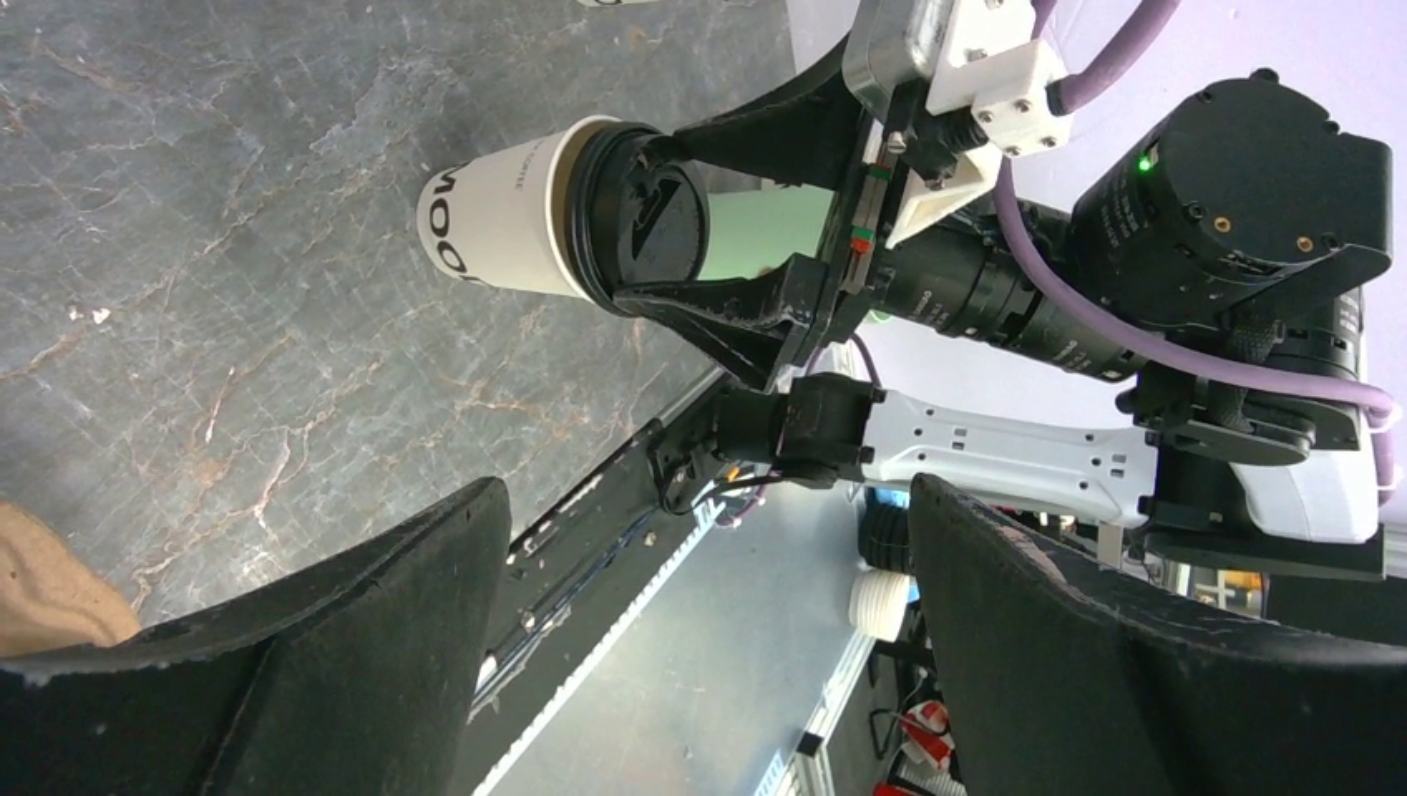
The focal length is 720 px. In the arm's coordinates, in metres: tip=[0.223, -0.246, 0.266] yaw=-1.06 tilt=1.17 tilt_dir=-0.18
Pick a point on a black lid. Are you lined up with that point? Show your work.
Black lid: pixel (637, 199)
Where the gripper would land if lowered vertically: (176, 414)
Offset right in the picture ≈ 0.131 m
Offset up in the picture ≈ 0.091 m
Picture right, in the arm's axes = (cos(yaw), sin(yaw)) = (cos(-1.06), sin(-1.06)) = (0.489, -0.872)
Picture up, in the arm's axes = (-sin(yaw), cos(yaw)) = (0.872, 0.489)
Move = offset right × picture right + offset up × picture up = 0.131 × (0.489, -0.872) + 0.091 × (0.872, 0.489) = (0.143, -0.070) m
Target = tip + move = (0.223, -0.246) + (0.143, -0.070) = (0.366, -0.316) m
Distance to move = √(0.143² + (-0.070)²) = 0.159 m
Lined up (within 0.02 m)? 0.159 ≥ 0.02, so no
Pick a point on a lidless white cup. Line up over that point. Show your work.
Lidless white cup: pixel (490, 211)
Where the gripper would land if lowered vertically: (176, 414)
Offset right in the picture ≈ 0.107 m
Offset up in the picture ≈ 0.089 m
Picture right, in the arm's axes = (cos(yaw), sin(yaw)) = (cos(-1.06), sin(-1.06)) = (0.489, -0.872)
Picture up, in the arm's axes = (-sin(yaw), cos(yaw)) = (0.872, 0.489)
Move = offset right × picture right + offset up × picture up = 0.107 × (0.489, -0.872) + 0.089 × (0.872, 0.489) = (0.130, -0.050) m
Target = tip + move = (0.223, -0.246) + (0.130, -0.050) = (0.353, -0.296) m
Distance to move = √(0.130² + (-0.050)²) = 0.139 m
Lined up already (within 0.02 m)? 0.139 ≥ 0.02, so no
